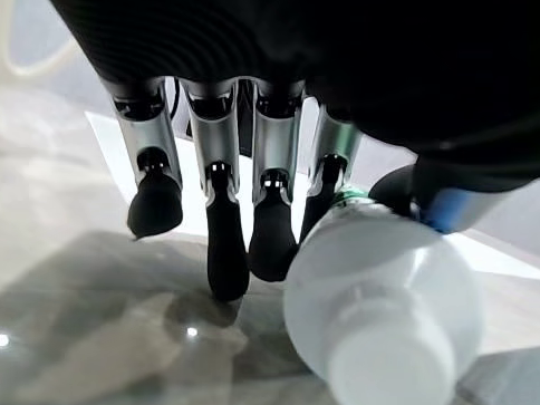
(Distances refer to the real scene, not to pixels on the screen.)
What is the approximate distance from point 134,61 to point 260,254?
0.282 ft

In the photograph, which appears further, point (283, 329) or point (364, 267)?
point (283, 329)

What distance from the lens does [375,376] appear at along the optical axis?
81 millimetres

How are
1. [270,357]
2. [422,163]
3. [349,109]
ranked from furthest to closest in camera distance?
[270,357], [422,163], [349,109]

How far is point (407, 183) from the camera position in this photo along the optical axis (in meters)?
0.126

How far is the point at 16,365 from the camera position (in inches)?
3.99

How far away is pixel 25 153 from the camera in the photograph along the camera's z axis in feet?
0.801

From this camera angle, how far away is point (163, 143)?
0.435ft

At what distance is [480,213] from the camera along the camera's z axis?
0.104 meters

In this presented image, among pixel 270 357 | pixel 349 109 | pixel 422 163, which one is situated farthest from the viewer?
pixel 270 357

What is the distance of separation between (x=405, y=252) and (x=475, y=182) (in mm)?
24

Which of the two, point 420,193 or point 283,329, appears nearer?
point 420,193

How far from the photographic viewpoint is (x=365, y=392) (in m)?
0.081

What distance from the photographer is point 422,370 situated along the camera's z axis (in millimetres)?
78

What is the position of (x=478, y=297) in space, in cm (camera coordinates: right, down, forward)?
(5.9, 2.7, 10.2)

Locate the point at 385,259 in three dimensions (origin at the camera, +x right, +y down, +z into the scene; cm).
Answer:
(3.1, 1.6, 9.6)

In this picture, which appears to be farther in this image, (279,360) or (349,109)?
(279,360)

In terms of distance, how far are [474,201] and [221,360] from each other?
0.341ft

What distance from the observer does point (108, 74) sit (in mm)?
91

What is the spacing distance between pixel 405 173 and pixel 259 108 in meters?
0.062

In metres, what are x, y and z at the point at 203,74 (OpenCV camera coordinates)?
(-0.016, -0.031, 0.086)

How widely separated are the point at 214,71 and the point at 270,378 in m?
0.114
